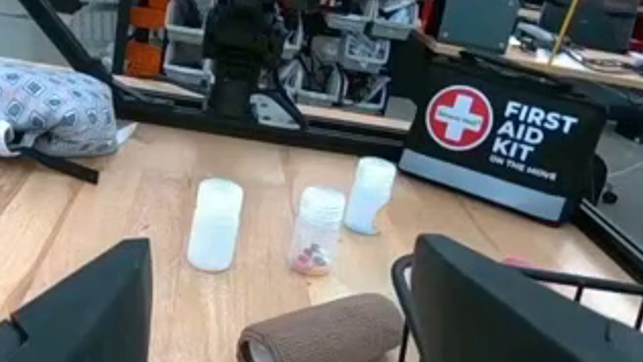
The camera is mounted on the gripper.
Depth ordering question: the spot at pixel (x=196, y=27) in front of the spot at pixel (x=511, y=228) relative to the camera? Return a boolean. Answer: False
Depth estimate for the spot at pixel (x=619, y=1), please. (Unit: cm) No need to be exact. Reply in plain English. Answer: 320 cm.
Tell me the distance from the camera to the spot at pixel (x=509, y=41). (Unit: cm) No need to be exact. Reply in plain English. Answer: 240 cm or so.
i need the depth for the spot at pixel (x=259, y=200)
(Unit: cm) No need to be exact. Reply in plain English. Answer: That's 61 cm.
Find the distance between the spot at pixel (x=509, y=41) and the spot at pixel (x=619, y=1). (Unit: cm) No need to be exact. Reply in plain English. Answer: That's roughly 111 cm.
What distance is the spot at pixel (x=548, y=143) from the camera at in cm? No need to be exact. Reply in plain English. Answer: Somewhere near 68 cm.
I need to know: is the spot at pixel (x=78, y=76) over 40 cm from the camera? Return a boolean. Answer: True
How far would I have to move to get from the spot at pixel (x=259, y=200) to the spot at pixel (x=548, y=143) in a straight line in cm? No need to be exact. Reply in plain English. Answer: Roughly 29 cm.
